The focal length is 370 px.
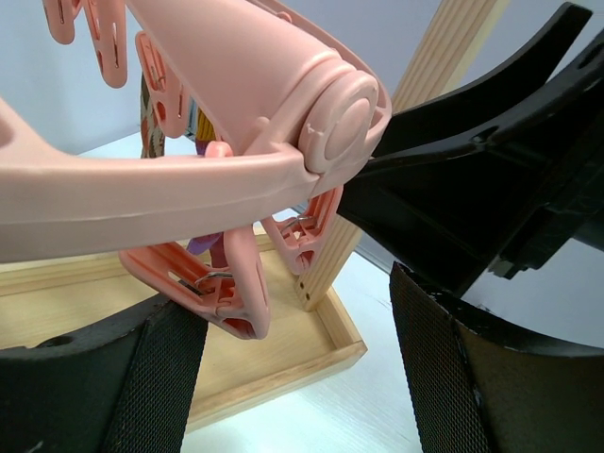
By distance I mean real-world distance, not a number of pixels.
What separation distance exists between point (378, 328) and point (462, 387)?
522 mm

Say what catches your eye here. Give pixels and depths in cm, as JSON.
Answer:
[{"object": "dangling pink clip", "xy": [222, 284], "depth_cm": 9.9}]

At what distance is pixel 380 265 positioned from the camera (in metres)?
0.685

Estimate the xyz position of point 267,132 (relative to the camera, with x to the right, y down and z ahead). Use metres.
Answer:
(-0.008, -0.020, 0.080)

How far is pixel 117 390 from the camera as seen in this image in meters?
0.073

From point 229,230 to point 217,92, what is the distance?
0.112 ft

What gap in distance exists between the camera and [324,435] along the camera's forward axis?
441 millimetres

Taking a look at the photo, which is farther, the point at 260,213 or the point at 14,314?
the point at 14,314

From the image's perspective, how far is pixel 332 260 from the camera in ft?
1.580

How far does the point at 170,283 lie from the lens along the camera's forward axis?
0.315ft

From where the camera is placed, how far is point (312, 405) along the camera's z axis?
1.517ft

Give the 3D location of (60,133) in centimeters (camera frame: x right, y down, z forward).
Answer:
(-39.8, -14.8, 59.6)

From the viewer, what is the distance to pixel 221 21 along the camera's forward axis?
0.088m

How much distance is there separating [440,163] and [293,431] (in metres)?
0.406

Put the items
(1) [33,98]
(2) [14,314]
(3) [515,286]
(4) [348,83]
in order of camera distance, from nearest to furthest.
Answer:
(4) [348,83] → (2) [14,314] → (1) [33,98] → (3) [515,286]

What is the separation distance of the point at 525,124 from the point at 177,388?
0.130 meters

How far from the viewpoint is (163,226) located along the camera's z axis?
0.065 metres

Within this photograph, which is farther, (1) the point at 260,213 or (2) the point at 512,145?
(2) the point at 512,145
